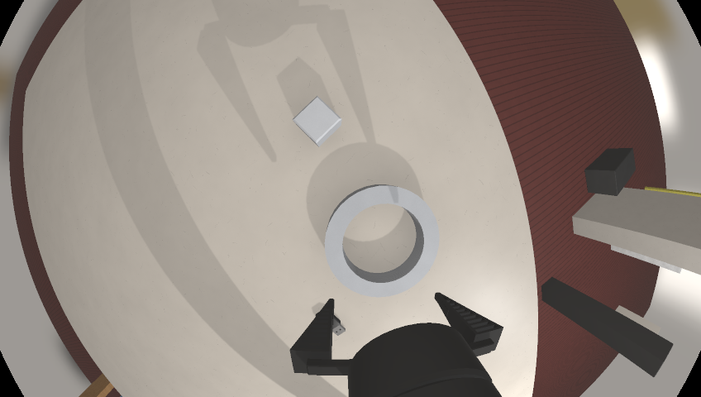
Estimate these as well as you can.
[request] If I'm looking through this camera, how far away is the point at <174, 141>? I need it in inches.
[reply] The point at <174, 141> is at a depth of 8.4in.
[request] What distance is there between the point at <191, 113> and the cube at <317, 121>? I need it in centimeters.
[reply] distance from the point at <191, 113> to the cube at <317, 121> is roughly 15.3cm
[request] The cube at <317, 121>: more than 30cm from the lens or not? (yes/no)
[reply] No.
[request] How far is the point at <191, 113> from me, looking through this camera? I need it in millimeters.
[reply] The estimated depth of the point at <191, 113> from the camera is 210mm.
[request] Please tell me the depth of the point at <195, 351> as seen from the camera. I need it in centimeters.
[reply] The camera is separated from the point at <195, 351> by 24.1cm.
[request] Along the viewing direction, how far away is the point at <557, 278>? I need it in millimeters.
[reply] Measured from the camera, the point at <557, 278> is 1102mm away.
